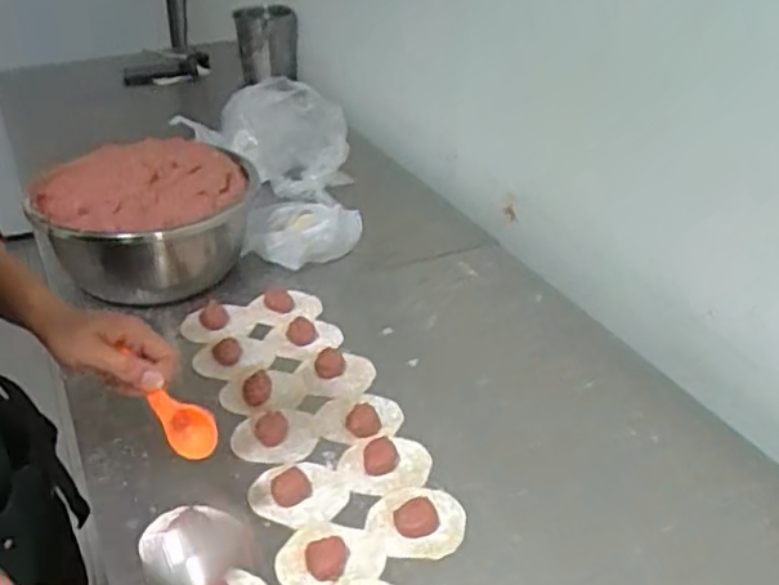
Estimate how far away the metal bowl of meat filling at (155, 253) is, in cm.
101.1
